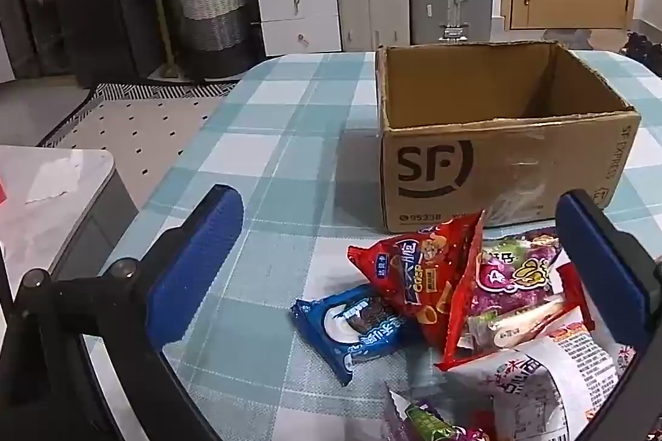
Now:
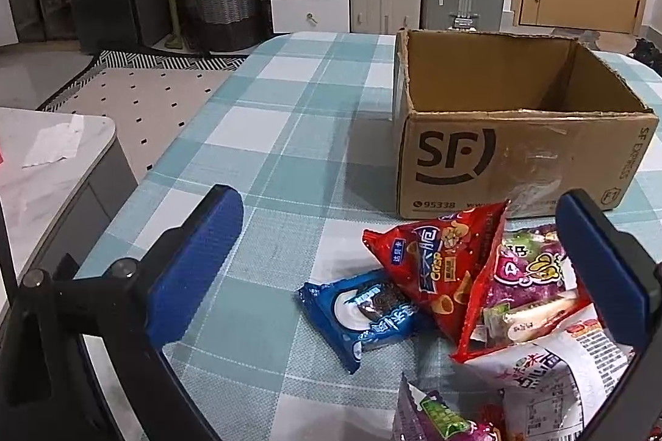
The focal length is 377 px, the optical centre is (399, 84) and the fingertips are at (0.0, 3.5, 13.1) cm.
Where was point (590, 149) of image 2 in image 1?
[572, 151]
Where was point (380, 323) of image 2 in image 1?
[369, 335]
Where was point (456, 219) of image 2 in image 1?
[434, 231]
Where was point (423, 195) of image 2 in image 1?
[407, 209]
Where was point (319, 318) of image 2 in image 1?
[311, 333]
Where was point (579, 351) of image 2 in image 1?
[561, 355]
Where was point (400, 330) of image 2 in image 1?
[389, 342]
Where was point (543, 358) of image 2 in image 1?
[524, 363]
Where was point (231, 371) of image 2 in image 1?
[232, 388]
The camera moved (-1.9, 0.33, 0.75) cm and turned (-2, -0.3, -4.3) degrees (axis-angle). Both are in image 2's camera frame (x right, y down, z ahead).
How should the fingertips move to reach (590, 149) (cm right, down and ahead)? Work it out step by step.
In image 1: (572, 151)
Lens distortion: too large to triangulate
Estimated depth ≈ 29.9 cm
Right of the camera ≈ 16.9 cm
Down from the camera ≈ 5.8 cm
From the fingertips = (right, down, depth) - fingertips = (16.9, 5.8, 29.9) - (0.0, 3.5, 13.1) = (16.9, 2.3, 16.8) cm
Between the fingers? no
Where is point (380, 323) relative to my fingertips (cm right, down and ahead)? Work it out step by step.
In image 1: (369, 335)
Lens distortion: too large to triangulate
Estimated depth ≈ 21.0 cm
Right of the camera ≈ -1.3 cm
Down from the camera ≈ 15.7 cm
From the fingertips = (right, down, depth) - fingertips = (-1.3, 15.7, 21.0) - (0.0, 3.5, 13.1) = (-1.3, 12.2, 7.9) cm
Between the fingers? no
